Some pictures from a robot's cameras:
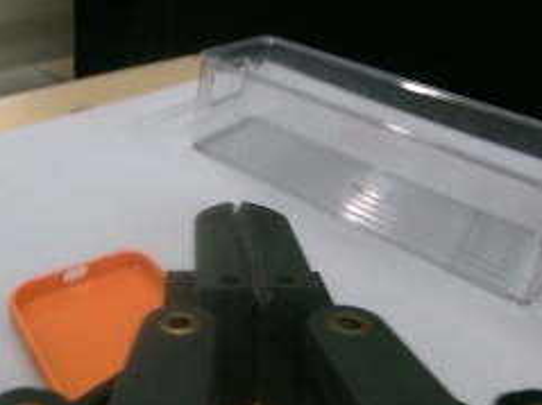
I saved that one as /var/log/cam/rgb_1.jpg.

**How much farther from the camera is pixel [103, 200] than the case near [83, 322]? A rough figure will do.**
About 87 millimeters further away.

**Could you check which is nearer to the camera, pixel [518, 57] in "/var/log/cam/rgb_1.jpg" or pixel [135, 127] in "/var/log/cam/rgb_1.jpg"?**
Looks like pixel [135, 127] in "/var/log/cam/rgb_1.jpg".

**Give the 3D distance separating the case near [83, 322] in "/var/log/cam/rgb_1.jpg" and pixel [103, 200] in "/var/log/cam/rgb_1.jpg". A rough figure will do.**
Looks like 106 millimeters.

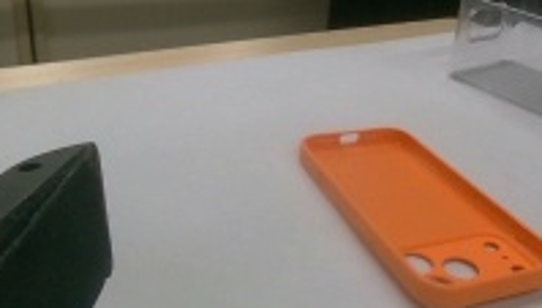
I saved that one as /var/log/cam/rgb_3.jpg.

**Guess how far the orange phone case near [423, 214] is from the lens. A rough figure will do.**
I'd estimate 303 millimeters.

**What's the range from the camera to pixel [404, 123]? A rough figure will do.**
It's roughly 408 millimeters from the lens.

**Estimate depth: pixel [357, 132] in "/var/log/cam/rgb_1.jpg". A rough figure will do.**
About 314 millimeters from the camera.

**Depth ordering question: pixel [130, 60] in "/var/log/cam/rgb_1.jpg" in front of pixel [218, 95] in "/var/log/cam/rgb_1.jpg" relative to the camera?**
No

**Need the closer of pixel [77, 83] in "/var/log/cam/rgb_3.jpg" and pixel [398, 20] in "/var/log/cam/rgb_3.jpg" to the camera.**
Pixel [77, 83] in "/var/log/cam/rgb_3.jpg", it seems.

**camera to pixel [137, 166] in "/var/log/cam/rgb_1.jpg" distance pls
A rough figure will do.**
346 millimeters, roughly.

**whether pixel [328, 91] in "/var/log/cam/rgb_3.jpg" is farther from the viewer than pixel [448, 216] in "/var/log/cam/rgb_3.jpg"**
Yes

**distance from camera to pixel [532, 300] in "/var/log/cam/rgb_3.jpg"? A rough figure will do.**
Looks like 250 millimeters.

